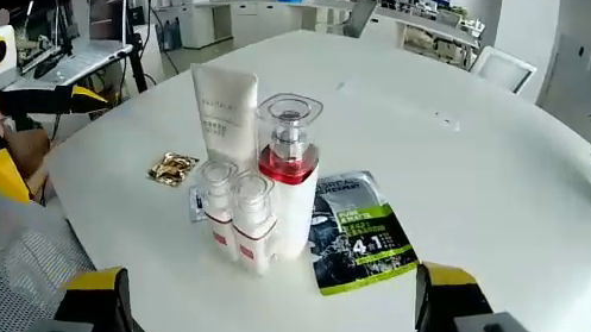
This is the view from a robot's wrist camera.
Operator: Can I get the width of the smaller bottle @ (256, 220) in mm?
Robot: 32 mm
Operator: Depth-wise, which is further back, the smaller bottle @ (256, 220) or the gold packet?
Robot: The gold packet
